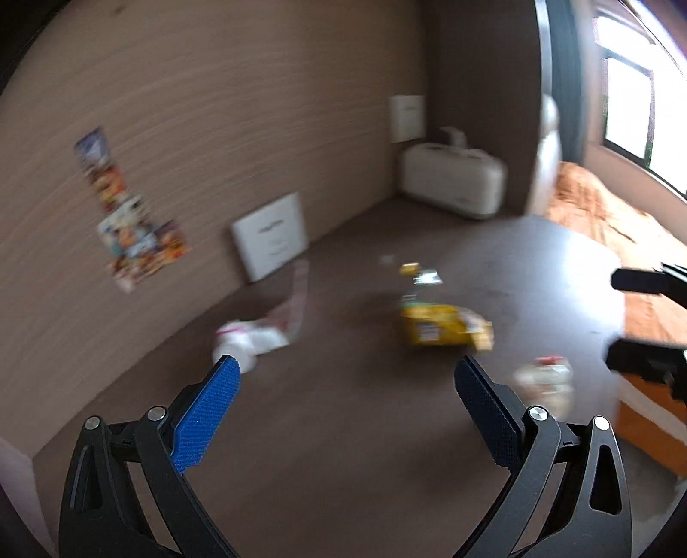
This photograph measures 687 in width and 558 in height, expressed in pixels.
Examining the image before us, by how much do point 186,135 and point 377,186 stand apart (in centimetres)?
31.1

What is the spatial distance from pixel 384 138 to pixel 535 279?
308 mm

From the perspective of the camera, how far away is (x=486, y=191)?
1.107 ft

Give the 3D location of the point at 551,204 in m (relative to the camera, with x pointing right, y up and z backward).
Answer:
(0.984, 0.391, -0.912)

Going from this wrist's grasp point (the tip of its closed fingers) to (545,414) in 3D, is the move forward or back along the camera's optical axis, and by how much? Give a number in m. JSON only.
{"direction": "back", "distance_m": 0.070}

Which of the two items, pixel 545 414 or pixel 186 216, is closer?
pixel 545 414

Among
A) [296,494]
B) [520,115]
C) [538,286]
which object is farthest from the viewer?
[520,115]

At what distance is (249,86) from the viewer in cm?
20.2

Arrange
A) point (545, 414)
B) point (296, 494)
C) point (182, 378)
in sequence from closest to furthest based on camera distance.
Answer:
point (545, 414)
point (296, 494)
point (182, 378)

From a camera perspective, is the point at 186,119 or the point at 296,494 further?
the point at 186,119

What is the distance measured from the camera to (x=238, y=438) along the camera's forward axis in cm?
17.9

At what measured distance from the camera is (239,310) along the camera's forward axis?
288 mm

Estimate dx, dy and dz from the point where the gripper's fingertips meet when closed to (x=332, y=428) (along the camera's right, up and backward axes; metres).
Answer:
(-0.008, -0.074, -0.052)

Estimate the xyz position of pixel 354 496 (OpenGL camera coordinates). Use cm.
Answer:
(0.8, -14.5, -14.0)

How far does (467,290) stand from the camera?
10.76 inches

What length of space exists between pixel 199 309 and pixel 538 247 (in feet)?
1.57

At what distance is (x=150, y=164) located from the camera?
0.17 meters

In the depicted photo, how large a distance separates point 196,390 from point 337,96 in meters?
0.35

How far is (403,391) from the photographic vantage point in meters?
0.20

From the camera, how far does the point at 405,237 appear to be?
0.36 metres

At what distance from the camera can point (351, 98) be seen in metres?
0.29

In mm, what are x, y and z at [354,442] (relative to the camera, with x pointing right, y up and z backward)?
(8, -116, -172)

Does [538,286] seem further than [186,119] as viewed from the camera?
Yes

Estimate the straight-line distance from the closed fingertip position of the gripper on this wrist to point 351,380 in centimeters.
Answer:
9.4

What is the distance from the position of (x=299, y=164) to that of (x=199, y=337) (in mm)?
236

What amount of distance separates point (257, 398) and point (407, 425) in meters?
0.13

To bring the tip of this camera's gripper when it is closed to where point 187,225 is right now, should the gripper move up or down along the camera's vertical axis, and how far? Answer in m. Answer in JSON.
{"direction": "up", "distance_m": 0.098}
